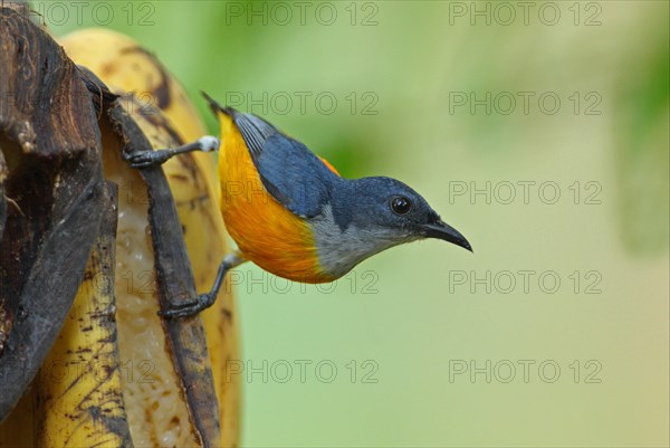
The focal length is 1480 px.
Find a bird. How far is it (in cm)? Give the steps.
Position in the image: (298, 206)
Edge pixels: (127, 159), (469, 249)
Span in pixels = √((469 − 127)² + (249 − 159)²) = 354 px
Physical span ≈ 8.8 cm
Distance from the camera = focal length × physical span / span in pixels = 1480 × 8.8 / 354 = 36.8 cm
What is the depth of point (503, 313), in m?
0.417
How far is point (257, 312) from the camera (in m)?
0.392
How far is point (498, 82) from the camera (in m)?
0.263
